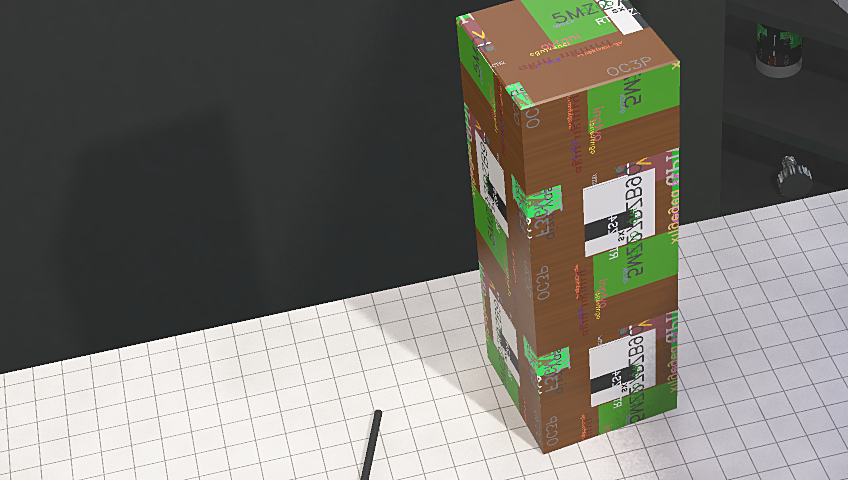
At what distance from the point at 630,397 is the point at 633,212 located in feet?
0.37

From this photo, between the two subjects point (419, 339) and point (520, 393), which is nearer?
point (520, 393)

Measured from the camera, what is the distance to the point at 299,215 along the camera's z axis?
51.46 inches

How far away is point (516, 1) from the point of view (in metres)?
0.75

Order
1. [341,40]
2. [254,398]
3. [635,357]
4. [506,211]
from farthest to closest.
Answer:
[341,40] > [254,398] > [635,357] > [506,211]

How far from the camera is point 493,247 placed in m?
0.80

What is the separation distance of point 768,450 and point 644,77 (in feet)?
0.68

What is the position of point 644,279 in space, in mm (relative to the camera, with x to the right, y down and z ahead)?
(96, 17, 783)

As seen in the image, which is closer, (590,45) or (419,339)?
(590,45)

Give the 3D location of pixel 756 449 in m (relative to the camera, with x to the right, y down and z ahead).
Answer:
(0.152, 0.096, 0.825)

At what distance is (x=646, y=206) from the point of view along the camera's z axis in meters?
0.76

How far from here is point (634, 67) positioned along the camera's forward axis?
2.328 ft

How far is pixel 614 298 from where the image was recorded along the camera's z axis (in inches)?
30.85

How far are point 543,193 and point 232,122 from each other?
0.55 metres

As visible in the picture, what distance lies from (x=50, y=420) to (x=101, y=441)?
31mm

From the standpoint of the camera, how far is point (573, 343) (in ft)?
2.60

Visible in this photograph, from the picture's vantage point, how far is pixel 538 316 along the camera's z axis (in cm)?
77.3

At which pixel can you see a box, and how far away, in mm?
(575, 210), 742 mm
